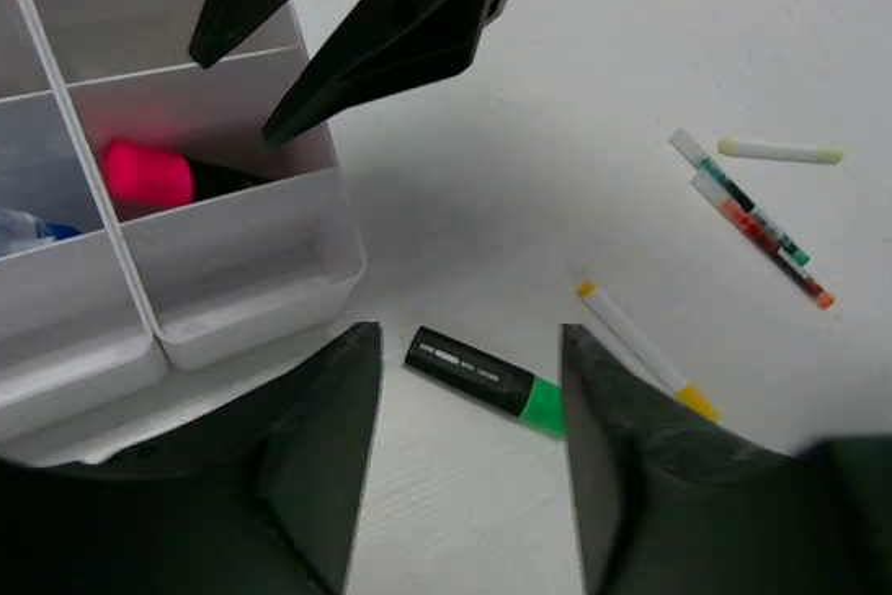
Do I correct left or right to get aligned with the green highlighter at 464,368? left
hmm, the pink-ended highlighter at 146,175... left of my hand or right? left
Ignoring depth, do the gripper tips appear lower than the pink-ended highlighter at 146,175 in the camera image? yes
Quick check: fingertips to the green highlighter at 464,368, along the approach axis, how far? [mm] 102
